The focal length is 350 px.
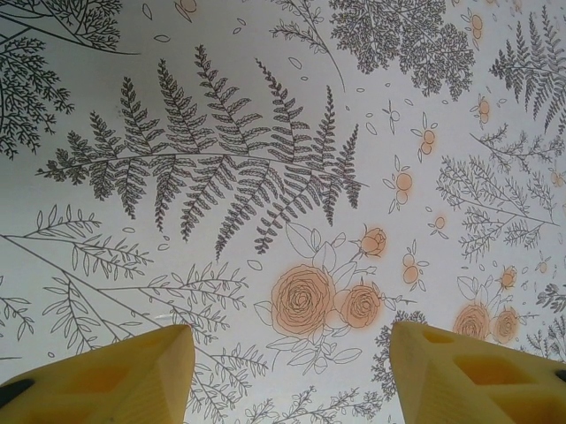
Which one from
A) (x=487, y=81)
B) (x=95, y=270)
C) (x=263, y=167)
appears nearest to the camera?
(x=95, y=270)

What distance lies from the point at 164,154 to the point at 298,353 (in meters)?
0.13

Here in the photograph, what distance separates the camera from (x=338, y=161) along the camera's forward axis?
0.650 ft

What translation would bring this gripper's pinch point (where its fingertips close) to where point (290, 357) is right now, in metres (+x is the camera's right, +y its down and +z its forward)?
(0.001, 0.046, 0.096)

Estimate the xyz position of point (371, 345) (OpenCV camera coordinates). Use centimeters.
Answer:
(5.4, 8.3, 21.4)

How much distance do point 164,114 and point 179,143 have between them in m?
0.01

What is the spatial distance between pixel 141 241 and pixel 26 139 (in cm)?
6.0

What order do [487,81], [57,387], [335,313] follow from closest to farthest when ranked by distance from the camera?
[57,387], [335,313], [487,81]

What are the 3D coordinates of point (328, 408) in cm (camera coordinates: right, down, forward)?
(2.5, 11.6, 20.2)

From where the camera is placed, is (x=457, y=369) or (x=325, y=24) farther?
(x=325, y=24)

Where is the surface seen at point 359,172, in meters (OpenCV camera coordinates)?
(0.044, -0.024, 0.205)

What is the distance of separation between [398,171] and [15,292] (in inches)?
8.08

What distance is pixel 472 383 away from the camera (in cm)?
6.0

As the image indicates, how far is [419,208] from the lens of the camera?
227mm

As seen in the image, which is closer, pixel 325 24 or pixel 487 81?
pixel 325 24

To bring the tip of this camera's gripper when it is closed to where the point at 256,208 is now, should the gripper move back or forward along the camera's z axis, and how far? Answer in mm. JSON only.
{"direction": "forward", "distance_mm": 84}

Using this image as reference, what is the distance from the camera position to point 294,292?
0.622ft

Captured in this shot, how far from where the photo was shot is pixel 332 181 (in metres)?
0.20

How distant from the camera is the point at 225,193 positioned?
0.17 meters

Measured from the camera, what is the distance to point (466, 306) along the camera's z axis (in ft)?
0.82

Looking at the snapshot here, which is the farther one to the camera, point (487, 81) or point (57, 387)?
point (487, 81)

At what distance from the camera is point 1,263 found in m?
0.13

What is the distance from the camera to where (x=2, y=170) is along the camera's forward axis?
0.435 ft

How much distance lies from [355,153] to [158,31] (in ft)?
0.39

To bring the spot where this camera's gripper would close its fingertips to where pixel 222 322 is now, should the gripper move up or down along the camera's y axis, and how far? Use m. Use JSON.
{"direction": "down", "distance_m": 0.021}

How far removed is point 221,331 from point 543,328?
0.28m

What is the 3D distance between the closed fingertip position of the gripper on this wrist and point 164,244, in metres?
0.09
